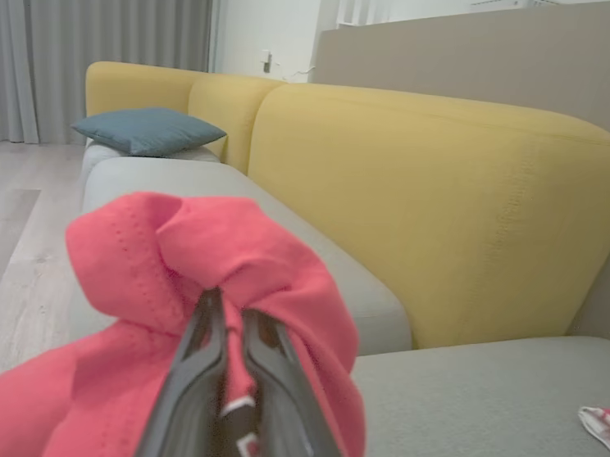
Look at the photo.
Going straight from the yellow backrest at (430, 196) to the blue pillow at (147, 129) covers 117 centimetres.
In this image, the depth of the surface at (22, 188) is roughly 194 centimetres.
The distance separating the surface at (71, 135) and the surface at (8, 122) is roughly 48 centimetres.
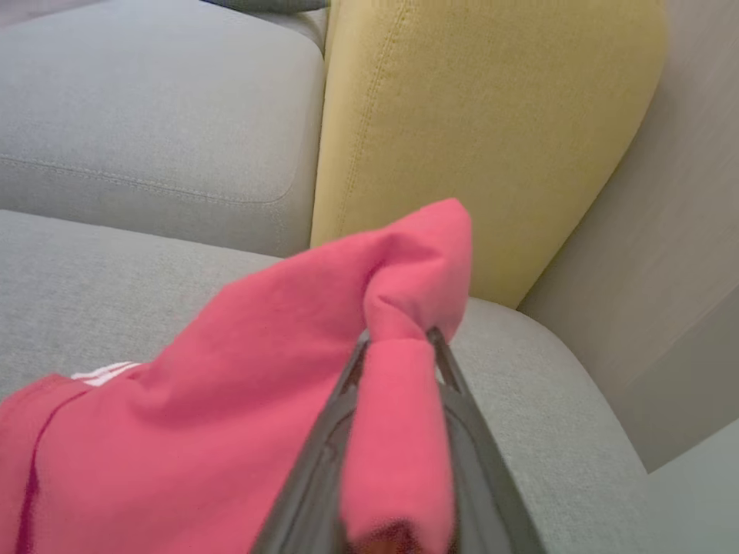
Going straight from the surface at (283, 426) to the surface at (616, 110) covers 42 centimetres.
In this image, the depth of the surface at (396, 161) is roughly 39 centimetres.
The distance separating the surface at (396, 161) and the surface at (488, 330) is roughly 19 centimetres.
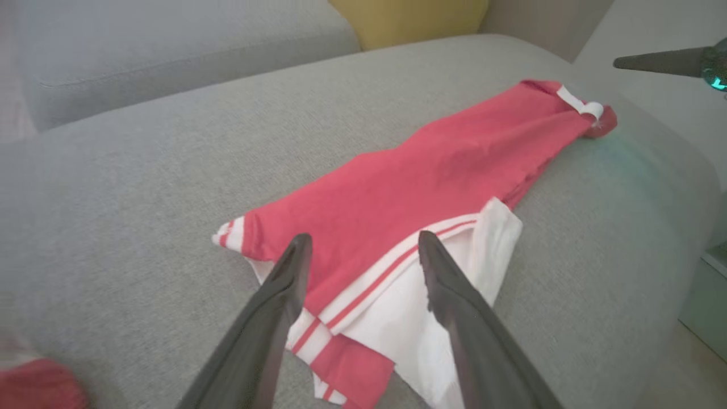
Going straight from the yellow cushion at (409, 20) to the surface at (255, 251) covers 58 centimetres.
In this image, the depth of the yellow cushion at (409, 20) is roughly 54 centimetres.
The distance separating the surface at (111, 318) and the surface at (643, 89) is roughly 110 centimetres.
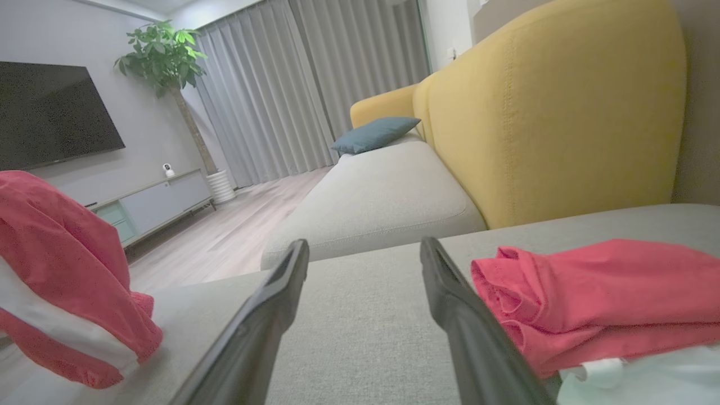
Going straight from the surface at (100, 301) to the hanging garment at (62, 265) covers 5 centimetres.
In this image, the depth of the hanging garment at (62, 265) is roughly 24 centimetres.
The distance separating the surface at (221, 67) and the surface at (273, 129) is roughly 99 centimetres.
